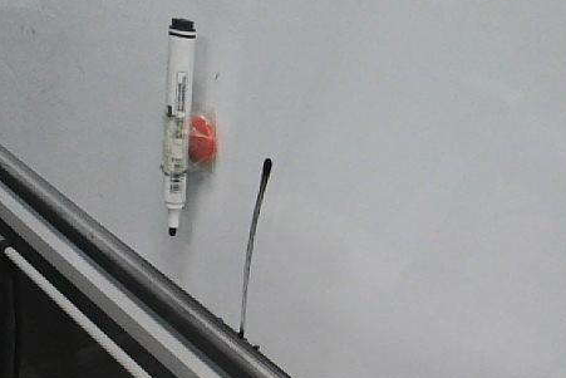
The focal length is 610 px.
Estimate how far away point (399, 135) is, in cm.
30.9
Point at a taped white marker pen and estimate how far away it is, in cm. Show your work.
Location: (181, 32)
Endpoints: (172, 235), (182, 19)
Apparent size = sqrt((182 - 172)**2 + (235 - 19)**2) = 216 px
True size ~ 13.7 cm
Distance = focal length * true size / apparent size = 610 * 13.7 / 216 = 38.7 cm
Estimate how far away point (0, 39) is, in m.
0.528
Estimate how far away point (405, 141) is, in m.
0.307
